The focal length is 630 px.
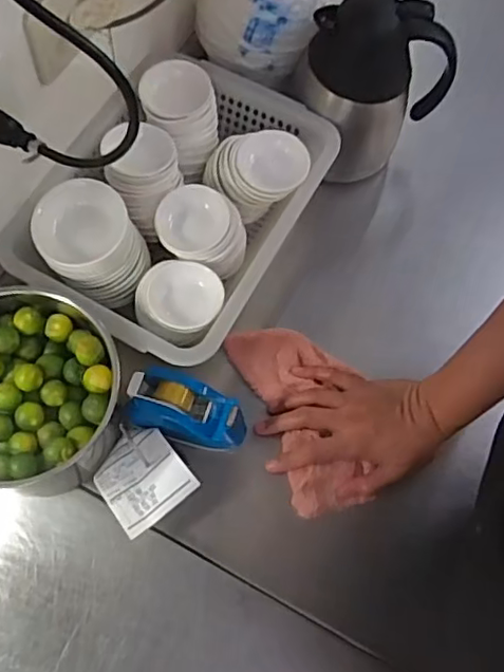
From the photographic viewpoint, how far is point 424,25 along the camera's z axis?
2.041ft

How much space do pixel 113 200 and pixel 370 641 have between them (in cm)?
46.9

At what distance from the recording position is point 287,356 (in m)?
0.65

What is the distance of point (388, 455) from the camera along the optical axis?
594mm

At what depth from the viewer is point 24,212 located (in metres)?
0.59

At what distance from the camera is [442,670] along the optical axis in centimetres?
53.5

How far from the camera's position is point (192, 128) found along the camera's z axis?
66.1cm

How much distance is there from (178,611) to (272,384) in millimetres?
238

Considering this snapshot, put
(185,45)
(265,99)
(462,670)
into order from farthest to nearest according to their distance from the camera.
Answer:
(185,45)
(265,99)
(462,670)

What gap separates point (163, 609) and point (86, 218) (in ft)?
1.24

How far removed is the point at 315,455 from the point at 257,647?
0.18 meters

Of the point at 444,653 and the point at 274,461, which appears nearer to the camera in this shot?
the point at 444,653

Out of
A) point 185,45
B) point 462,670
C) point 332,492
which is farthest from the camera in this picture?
point 185,45

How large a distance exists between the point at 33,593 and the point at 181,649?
146 mm

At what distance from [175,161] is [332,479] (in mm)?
355

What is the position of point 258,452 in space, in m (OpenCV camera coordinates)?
(0.006, 0.117, 0.624)

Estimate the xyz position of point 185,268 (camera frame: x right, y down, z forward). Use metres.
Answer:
(-0.065, -0.065, 0.618)

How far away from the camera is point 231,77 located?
687mm

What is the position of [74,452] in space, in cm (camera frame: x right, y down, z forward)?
(-14.7, 9.7, 51.0)

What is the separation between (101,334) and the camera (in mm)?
560

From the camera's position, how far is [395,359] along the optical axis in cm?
72.1

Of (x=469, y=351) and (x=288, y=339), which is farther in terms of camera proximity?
(x=288, y=339)
